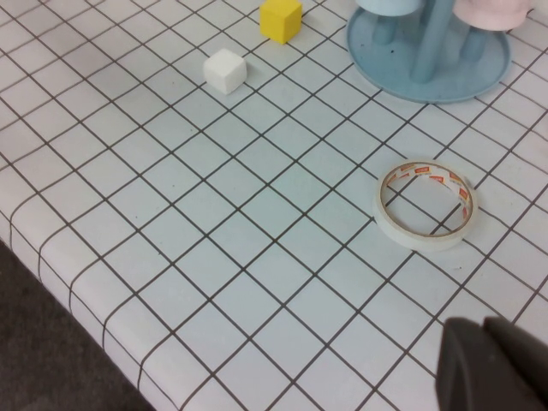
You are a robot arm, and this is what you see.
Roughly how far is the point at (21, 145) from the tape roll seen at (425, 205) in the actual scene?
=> 40.5 cm
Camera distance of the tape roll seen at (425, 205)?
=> 49.7 cm
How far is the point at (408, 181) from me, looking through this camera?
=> 51.1 cm
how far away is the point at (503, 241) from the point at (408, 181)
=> 10.2 cm
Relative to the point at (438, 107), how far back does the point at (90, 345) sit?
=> 67.8 cm
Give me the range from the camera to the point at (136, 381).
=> 43.0 cm
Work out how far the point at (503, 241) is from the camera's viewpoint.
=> 47.9 cm
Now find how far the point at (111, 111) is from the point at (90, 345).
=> 85.3 cm
